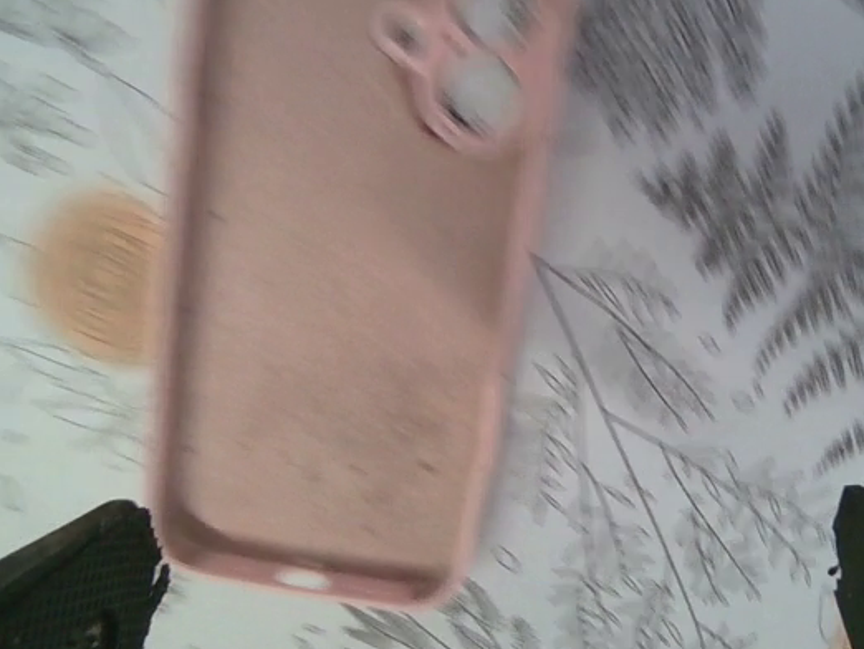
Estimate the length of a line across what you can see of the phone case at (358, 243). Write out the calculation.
Real size ≈ 8.0 cm
Edges: (171, 217), (530, 268)
Size in the image = √((530 − 171)² + (268 − 217)²) = 363 px
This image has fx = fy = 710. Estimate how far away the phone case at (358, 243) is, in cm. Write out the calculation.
Distance = focal length × real size / size in the image = 710 × 8.0 / 363 = 15.6 cm
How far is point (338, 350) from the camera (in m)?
0.162
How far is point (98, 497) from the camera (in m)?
0.172
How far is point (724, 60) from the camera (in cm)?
14.9
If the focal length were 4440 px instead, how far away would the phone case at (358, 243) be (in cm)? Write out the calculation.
Distance = focal length × real size / size in the image = 4440 × 8.0 / 363 = 97.9 cm
